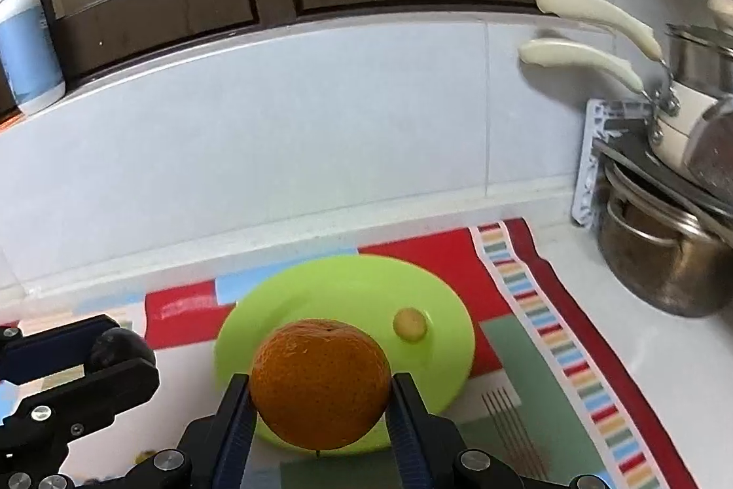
* **true width of the orange:** 0.037 metres.
* **depth to the orange:** 0.097 metres.
